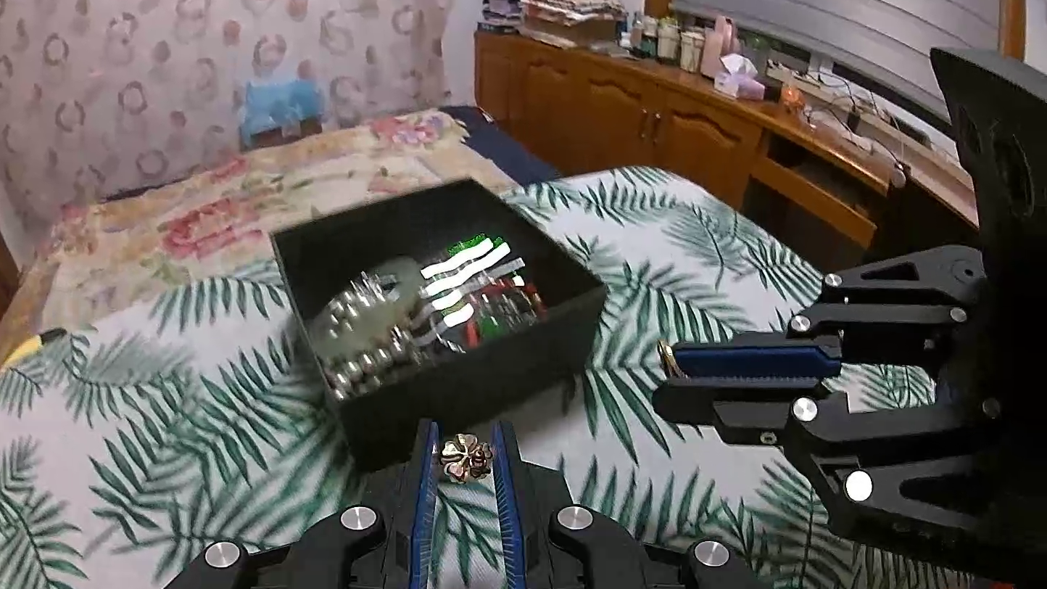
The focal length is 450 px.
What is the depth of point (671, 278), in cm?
29.4
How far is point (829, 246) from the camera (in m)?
1.098
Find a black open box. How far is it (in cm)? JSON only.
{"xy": [468, 365], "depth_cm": 17.1}
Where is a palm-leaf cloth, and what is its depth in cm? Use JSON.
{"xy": [192, 452], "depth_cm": 18.8}
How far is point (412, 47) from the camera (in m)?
1.791
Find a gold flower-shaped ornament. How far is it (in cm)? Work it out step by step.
Position in the image: (465, 458)
Edge pixels: (466, 434), (466, 482)
Size in pixels = 482 - 434 = 48 px
Real size ≈ 1.5 cm
Distance from the camera = focal length * real size / size in pixels = 450 * 1.5 / 48 = 14.1 cm
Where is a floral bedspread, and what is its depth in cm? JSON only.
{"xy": [236, 206], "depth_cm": 98.5}
